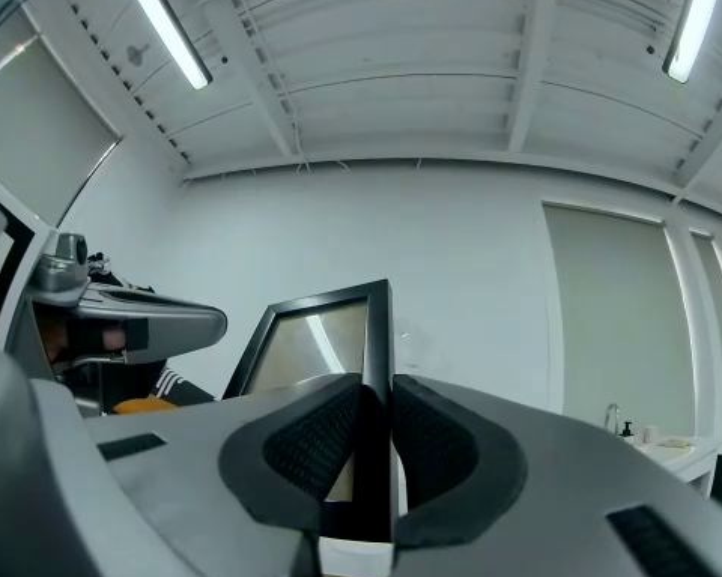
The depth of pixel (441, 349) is 1172 millimetres.
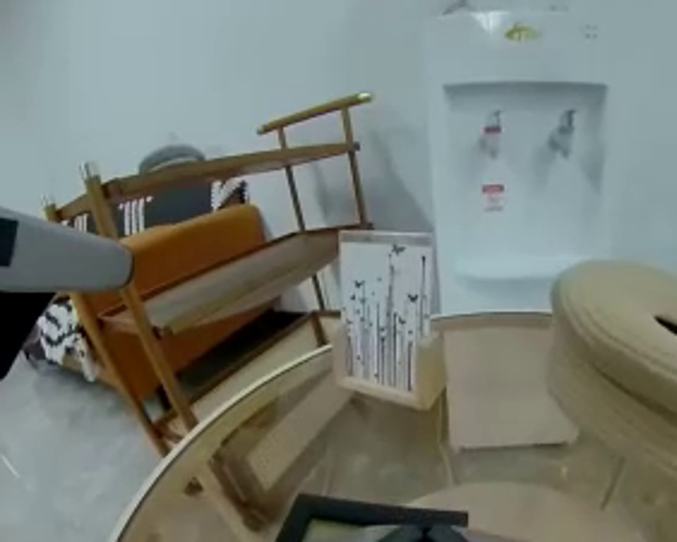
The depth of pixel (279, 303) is 1441 millimetres.
